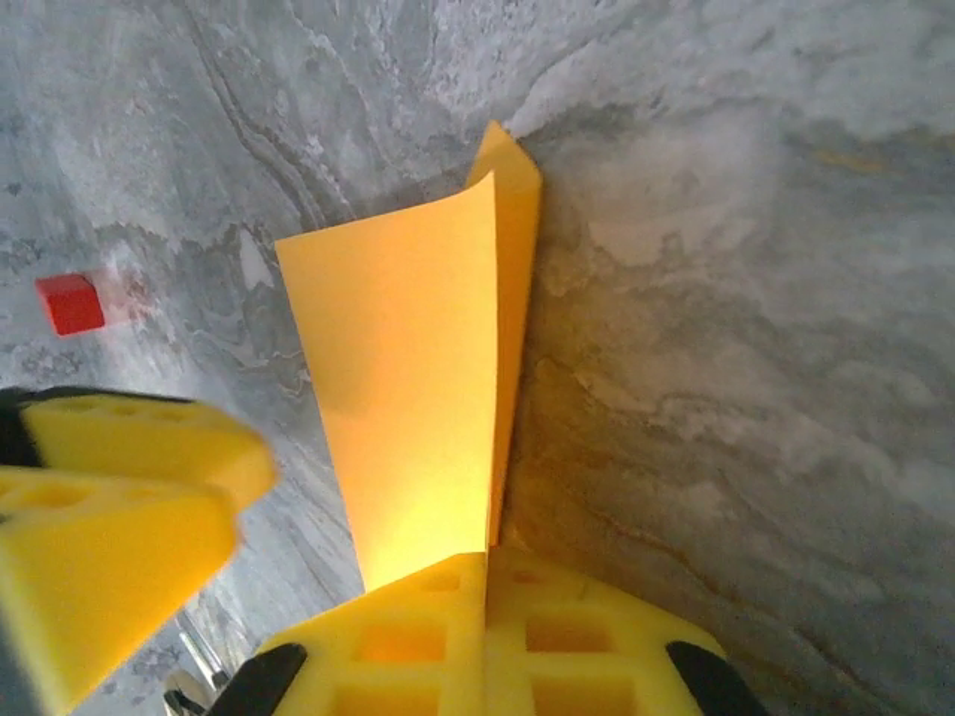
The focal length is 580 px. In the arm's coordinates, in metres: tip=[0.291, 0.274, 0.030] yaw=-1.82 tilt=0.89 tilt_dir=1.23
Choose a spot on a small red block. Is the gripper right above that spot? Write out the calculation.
Small red block: at (67, 297)
Going straight down, the gripper lands at: (544, 544)
Error right in the image ≈ -0.429 m
Error up in the image ≈ -0.033 m (measured parallel to the ground, though from here the point appears above the landing spot)
Image right, in the arm's axes = (cos(yaw), sin(yaw)) = (cos(-1.82), sin(-1.82)) = (-0.247, -0.969)
Image up, in the arm's axes = (-sin(yaw), cos(yaw)) = (0.969, -0.247)
Move = error right · image right + error up · image up = -0.429 · (-0.247, -0.969) + (-0.033) · (0.969, -0.247) = (0.074, 0.424) m
Target = tip + move = (0.291, 0.274) + (0.074, 0.424) = (0.365, 0.698) m
Distance to move = √(0.074² + 0.424²) = 0.430 m
Lined up (within 0.02 m)? 0.430 ≥ 0.02, so no
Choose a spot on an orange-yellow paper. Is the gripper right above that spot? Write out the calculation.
Orange-yellow paper: at (409, 299)
Going straight down, the gripper lands at: (544, 544)
Error right in the image ≈ -0.030 m
Error up in the image ≈ 0.039 m
Image right, in the arm's axes = (cos(yaw), sin(yaw)) = (cos(-1.82), sin(-1.82)) = (-0.247, -0.969)
Image up, in the arm's axes = (-sin(yaw), cos(yaw)) = (0.969, -0.247)
Move = error right · image right + error up · image up = -0.030 · (-0.247, -0.969) + 0.039 · (0.969, -0.247) = (0.045, 0.019) m
Target = tip + move = (0.291, 0.274) + (0.045, 0.019) = (0.336, 0.293) m
Distance to move = √(0.045² + 0.019²) = 0.049 m
Lined up (within 0.02 m)? 0.049 ≥ 0.02, so no
